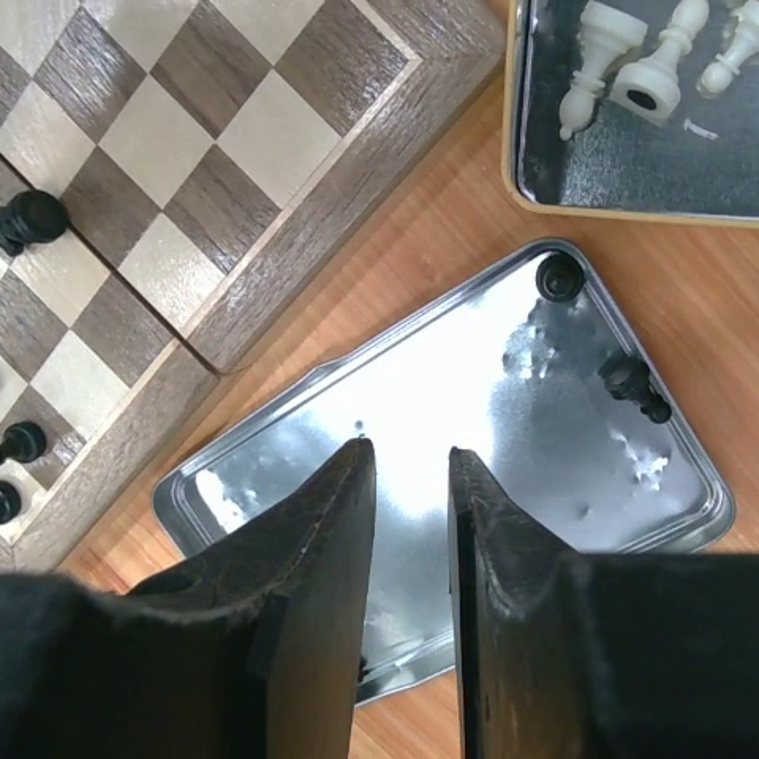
The fingertips would draw even with the silver tin at [453, 380] after a forward move of 73 mm.
The side offset from the fingertips to the silver tin at [453, 380] works out to 12 mm to the right.
